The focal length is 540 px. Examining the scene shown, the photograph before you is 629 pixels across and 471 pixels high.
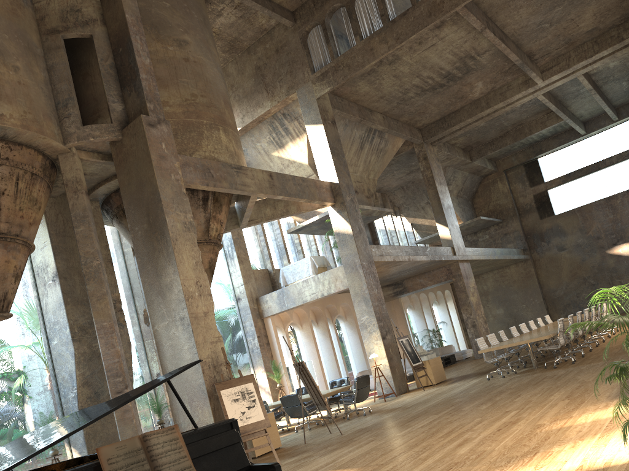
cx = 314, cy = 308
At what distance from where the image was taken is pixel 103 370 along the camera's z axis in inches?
461

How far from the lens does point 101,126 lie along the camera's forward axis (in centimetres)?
981

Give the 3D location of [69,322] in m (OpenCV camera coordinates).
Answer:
(-5.11, 0.30, 11.26)

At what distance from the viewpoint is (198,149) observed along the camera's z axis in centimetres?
1195

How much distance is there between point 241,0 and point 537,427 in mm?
13136

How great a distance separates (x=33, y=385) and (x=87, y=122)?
37.6 metres

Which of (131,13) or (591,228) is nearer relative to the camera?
(131,13)

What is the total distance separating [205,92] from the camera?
1250 centimetres

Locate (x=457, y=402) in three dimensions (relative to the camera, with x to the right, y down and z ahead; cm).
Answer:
(279, 184, 1054)

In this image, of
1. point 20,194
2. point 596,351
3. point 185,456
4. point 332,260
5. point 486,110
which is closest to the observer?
point 185,456

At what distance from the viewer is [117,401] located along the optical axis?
258 cm

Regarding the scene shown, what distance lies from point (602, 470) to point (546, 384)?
18.7 feet

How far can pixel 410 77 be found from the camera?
17.0 m

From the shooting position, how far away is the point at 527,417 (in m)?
7.38

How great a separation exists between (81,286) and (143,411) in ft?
107

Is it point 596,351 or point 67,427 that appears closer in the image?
point 67,427

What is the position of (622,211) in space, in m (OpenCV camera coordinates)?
(14.68, -4.60, 25.72)

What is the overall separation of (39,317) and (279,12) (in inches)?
1162

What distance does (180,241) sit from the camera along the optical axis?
9492 millimetres

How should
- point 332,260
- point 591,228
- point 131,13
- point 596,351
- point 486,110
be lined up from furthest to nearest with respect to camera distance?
point 591,228
point 332,260
point 486,110
point 596,351
point 131,13

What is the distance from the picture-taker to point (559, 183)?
27.3m

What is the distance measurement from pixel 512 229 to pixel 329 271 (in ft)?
53.1

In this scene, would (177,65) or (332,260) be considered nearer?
(177,65)
